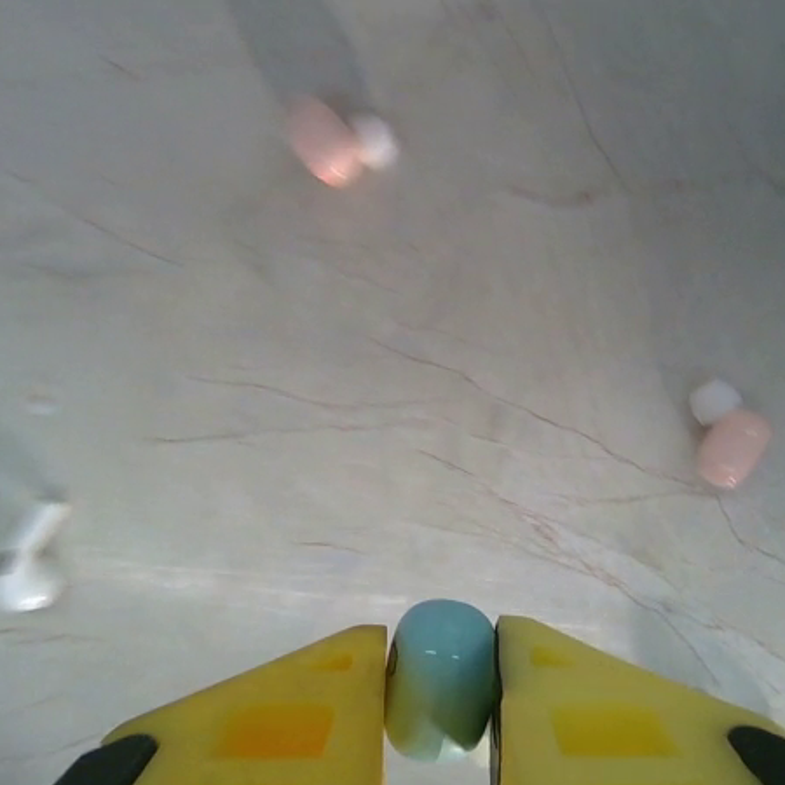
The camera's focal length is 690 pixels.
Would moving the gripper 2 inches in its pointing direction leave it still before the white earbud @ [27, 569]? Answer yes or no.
yes

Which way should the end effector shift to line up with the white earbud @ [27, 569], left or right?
left

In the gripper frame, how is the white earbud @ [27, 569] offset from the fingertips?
left 4.5 inches, down 2.1 inches, forward 3.2 inches

